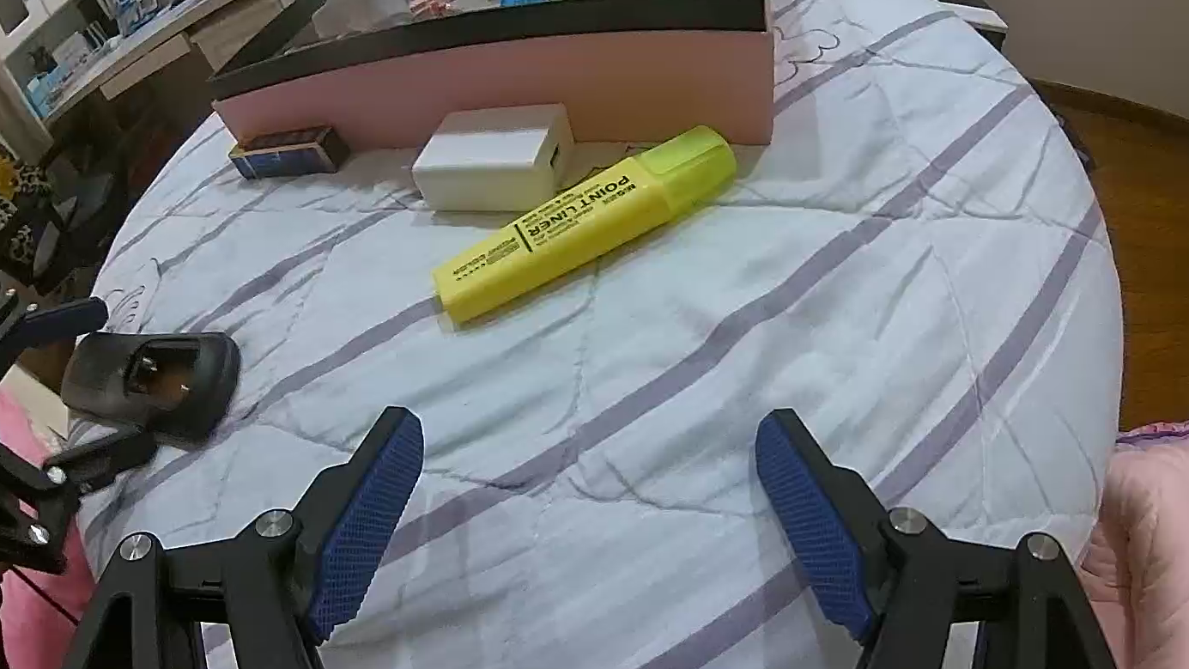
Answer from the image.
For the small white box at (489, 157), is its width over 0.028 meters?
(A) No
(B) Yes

B

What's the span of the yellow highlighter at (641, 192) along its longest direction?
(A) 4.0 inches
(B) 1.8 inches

A

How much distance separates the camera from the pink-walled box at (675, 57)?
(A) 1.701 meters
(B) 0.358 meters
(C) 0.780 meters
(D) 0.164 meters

D

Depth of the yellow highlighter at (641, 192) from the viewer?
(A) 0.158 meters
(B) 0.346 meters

A

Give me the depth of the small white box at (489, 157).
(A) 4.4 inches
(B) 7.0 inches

B

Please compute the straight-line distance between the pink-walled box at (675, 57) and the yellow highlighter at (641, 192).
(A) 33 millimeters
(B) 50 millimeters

B

